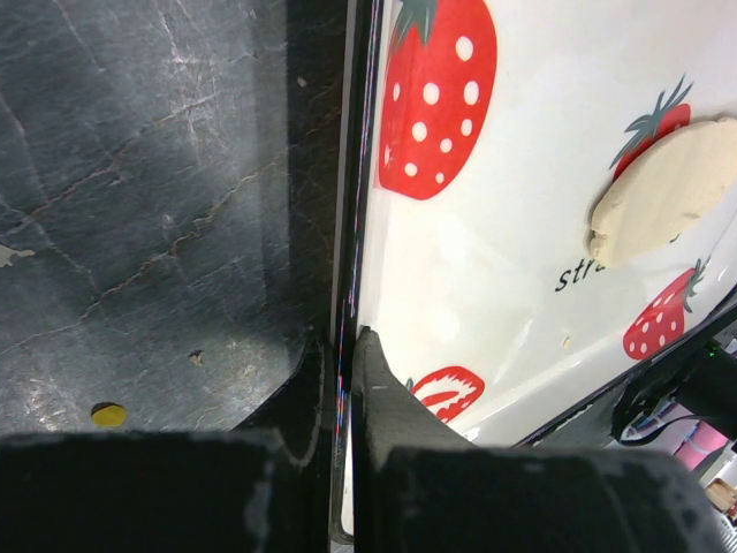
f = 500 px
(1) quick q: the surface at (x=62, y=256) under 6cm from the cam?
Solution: No.
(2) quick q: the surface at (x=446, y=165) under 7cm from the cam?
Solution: No.
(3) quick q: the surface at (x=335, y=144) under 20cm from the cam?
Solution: Yes.
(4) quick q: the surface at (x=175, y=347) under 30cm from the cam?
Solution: Yes.
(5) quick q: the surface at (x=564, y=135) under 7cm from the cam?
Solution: No.
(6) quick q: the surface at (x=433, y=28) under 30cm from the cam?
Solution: Yes.
